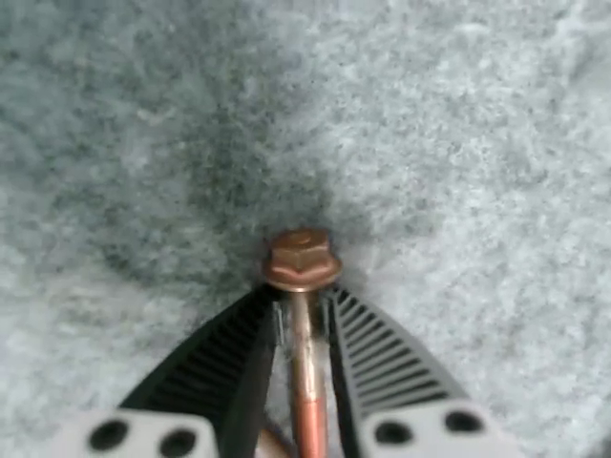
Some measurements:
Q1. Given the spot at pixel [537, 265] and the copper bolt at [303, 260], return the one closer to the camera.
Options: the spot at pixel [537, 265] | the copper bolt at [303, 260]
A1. the copper bolt at [303, 260]

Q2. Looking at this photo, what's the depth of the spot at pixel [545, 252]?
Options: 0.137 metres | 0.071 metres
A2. 0.137 metres

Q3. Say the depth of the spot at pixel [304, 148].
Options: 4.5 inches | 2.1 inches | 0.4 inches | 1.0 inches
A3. 4.5 inches

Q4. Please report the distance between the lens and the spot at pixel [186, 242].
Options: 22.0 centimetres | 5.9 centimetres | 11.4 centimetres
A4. 11.4 centimetres

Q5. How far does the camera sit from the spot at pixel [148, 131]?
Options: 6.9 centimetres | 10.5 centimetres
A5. 10.5 centimetres

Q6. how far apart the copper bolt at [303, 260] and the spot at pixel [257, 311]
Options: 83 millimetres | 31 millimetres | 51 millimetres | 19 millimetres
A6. 19 millimetres

